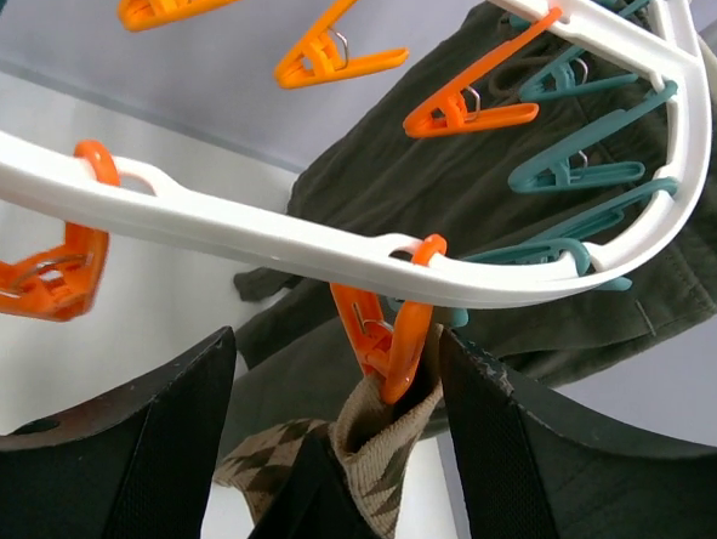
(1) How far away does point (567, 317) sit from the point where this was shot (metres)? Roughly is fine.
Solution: 0.22 m.
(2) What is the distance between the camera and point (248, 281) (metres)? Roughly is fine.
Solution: 0.58 m.
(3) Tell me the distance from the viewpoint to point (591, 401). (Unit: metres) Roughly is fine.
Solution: 0.59 m.
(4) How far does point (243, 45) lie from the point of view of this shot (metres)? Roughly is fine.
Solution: 0.58 m.
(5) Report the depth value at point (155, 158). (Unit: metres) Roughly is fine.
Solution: 0.61 m.
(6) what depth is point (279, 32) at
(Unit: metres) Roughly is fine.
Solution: 0.58 m.
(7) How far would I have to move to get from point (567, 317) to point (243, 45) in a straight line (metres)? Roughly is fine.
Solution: 0.53 m.
